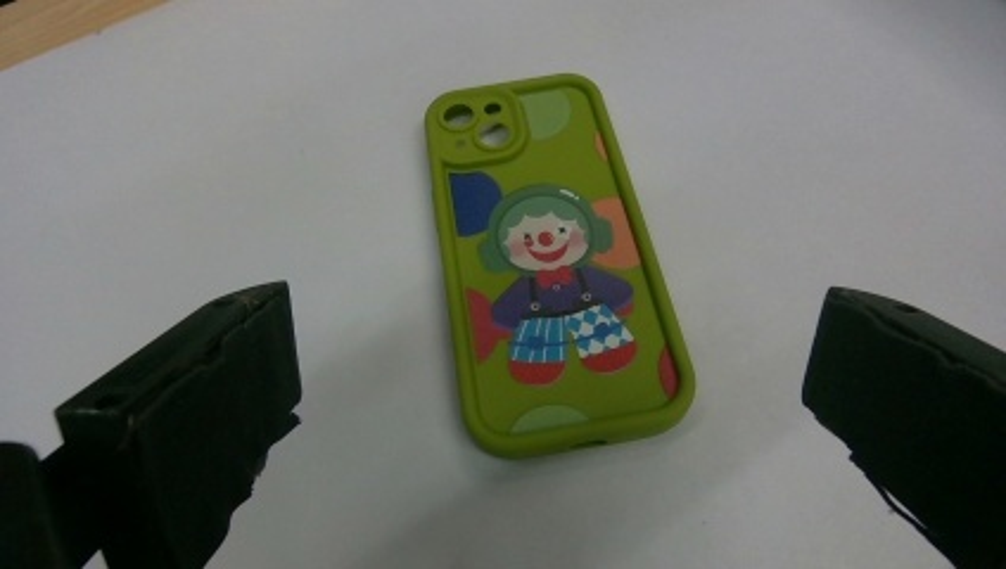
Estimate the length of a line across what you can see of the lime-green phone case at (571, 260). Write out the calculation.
True span: about 7.3 cm
Edge pixels: (447, 280), (651, 248)
Span in pixels = sqrt((651 - 447)^2 + (280 - 248)^2) = 206 px
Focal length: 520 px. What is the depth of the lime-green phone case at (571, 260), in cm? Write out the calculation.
Distance = focal length * true span / span in pixels = 520 * 7.3 / 206 = 18.4 cm
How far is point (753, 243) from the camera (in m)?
0.194
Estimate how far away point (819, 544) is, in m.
0.153
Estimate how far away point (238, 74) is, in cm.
25.0
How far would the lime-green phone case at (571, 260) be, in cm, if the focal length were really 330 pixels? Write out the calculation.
Distance = focal length * true span / span in pixels = 330 * 7.3 / 206 = 11.7 cm
